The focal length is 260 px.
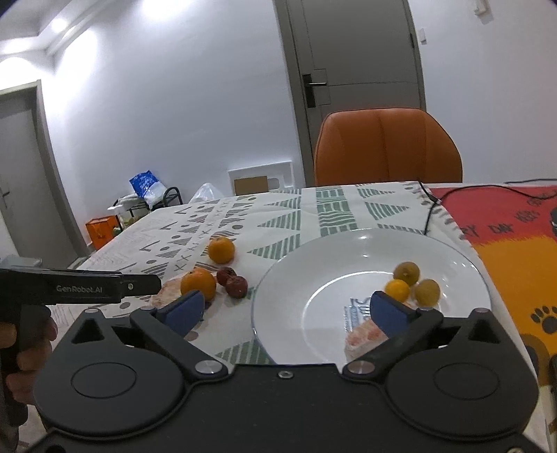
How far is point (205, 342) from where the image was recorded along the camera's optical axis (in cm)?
22.5

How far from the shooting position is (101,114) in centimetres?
169.3

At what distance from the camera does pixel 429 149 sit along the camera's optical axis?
694mm

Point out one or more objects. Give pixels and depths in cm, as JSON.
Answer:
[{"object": "white plate", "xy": [347, 251], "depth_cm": 28.2}, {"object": "peeled pomelo segment", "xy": [361, 333], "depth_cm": 18.6}]

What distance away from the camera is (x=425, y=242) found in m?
0.251

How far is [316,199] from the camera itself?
1.601ft

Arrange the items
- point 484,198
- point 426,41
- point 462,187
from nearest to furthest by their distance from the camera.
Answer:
point 484,198
point 462,187
point 426,41

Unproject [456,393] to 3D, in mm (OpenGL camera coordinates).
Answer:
(38, -36, -40)

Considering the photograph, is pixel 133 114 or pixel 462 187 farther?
pixel 133 114

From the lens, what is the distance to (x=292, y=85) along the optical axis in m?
1.492

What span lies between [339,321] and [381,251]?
98 millimetres

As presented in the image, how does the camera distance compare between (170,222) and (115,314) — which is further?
(170,222)

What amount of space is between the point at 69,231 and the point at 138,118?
58.63 inches

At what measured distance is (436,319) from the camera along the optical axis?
0.075 metres

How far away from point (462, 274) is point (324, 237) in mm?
155

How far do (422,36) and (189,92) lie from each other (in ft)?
5.292

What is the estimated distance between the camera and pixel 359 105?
149.0 cm

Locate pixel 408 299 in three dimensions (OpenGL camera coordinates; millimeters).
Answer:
(115, -66, -219)
